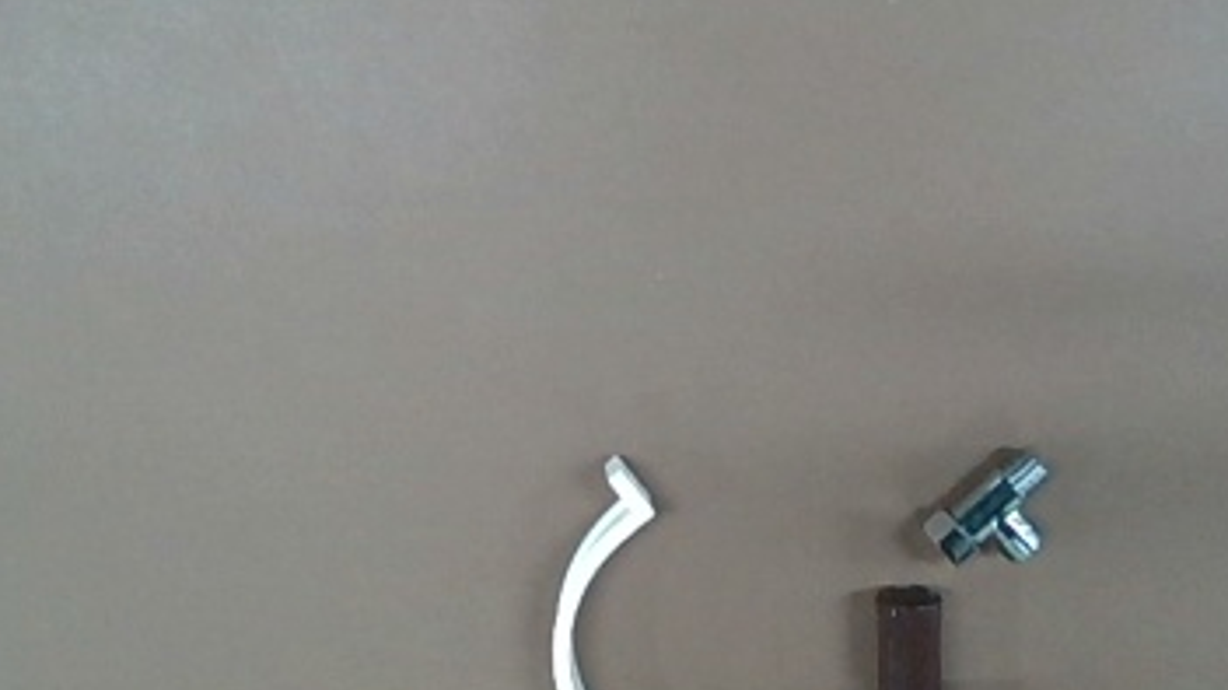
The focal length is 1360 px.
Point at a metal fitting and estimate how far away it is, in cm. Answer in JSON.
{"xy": [984, 516], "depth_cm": 59.8}
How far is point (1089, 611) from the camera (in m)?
0.626
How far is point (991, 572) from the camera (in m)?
0.622
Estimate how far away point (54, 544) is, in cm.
60.5
